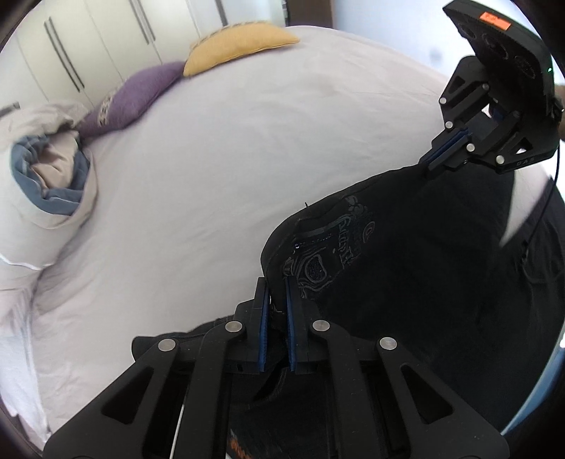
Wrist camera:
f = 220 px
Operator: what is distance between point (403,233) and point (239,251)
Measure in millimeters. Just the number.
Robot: 180
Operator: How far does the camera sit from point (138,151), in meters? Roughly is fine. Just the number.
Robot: 0.40
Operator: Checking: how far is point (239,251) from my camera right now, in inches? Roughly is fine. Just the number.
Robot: 10
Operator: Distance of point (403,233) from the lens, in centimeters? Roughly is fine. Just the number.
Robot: 19
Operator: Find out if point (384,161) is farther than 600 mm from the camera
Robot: No
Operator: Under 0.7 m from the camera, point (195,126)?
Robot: Yes
